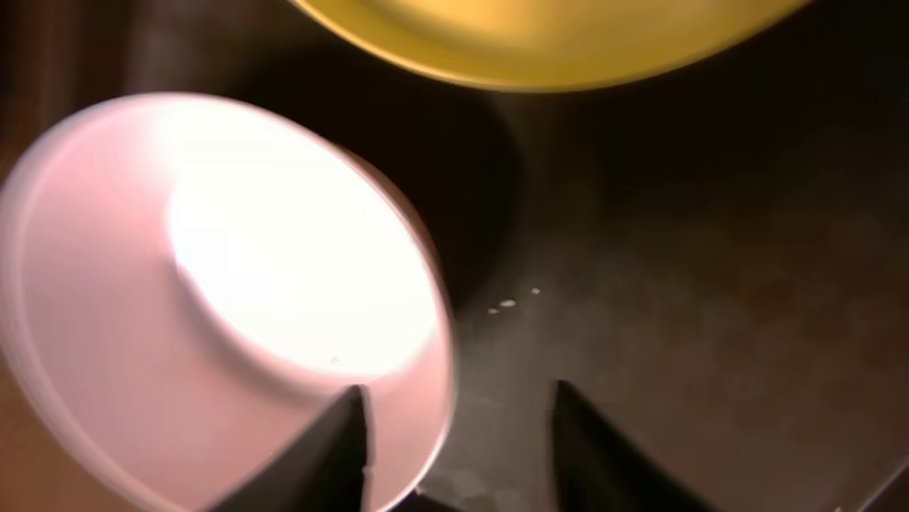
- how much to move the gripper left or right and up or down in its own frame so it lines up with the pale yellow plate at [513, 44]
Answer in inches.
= right: 0.6, then up: 2.8
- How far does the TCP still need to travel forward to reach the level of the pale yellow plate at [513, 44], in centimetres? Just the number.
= 6.1
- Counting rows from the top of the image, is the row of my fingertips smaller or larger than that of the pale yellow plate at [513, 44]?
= larger
